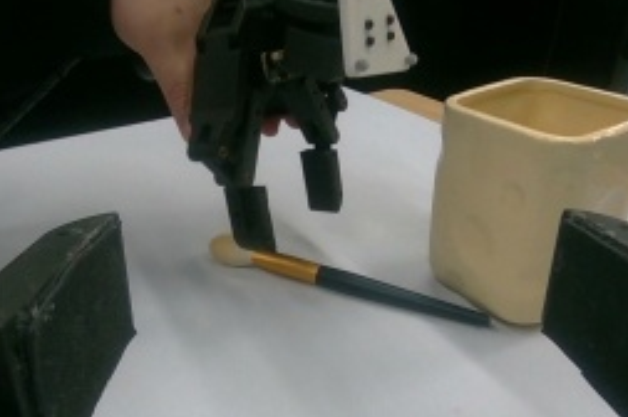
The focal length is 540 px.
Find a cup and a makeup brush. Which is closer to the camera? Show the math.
Cup: at (547, 140), depth ~ 23.4 cm
Makeup brush: at (314, 274), depth ~ 33.1 cm
Comparison: 23.4 < 33.1
Answer: cup
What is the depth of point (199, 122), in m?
0.265
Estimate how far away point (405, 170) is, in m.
0.477
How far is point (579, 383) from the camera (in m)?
0.259
